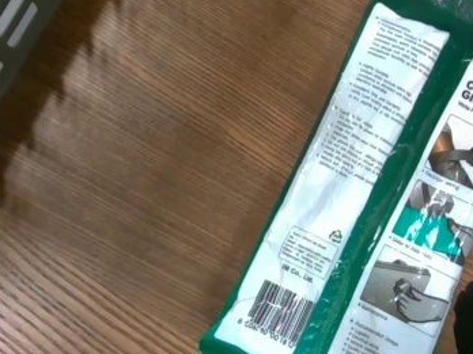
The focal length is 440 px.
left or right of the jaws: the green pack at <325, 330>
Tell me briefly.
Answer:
In this image, the green pack at <325, 330> sits on the gripper's right.
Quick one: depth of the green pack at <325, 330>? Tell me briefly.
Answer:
The range from the camera to the green pack at <325, 330> is 0.27m.
